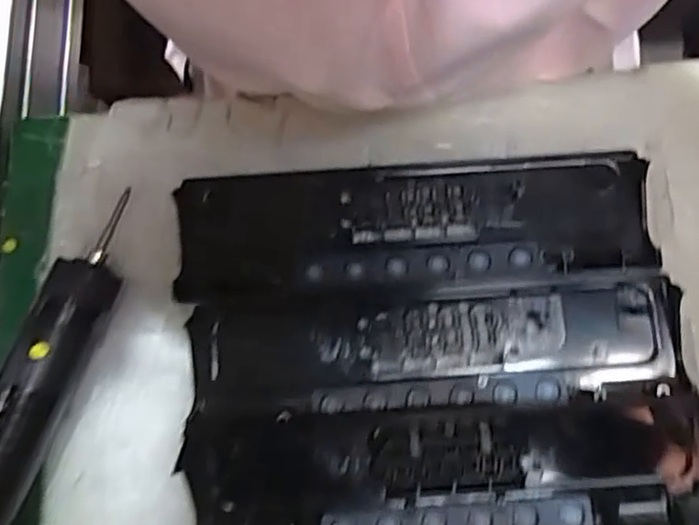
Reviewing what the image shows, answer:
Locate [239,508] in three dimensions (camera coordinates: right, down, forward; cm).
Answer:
(-5.1, 11.6, 31.6)

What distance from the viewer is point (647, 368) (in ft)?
1.023

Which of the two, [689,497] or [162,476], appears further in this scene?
[162,476]

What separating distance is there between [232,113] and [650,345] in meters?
0.262

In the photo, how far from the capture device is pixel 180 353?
1.150 ft

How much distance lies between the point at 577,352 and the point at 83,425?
0.256 metres

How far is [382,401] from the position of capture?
0.327 meters

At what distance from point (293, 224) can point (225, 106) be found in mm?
85

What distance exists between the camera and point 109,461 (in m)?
0.339

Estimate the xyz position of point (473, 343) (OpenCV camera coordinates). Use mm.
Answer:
(65, 42, 329)

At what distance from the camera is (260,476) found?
1.047 ft

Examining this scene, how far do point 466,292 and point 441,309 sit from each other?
0.052 feet

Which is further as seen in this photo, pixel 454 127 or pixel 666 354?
pixel 454 127

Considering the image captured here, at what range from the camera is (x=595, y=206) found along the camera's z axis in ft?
1.096

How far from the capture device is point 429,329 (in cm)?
33.2

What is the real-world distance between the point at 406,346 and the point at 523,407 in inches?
2.60

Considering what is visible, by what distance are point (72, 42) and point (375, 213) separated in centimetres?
28.2

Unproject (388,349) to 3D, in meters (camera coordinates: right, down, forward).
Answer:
(0.021, 0.045, 0.333)

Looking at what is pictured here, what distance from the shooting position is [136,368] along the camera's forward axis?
0.348 meters

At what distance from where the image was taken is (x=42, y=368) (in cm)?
32.5
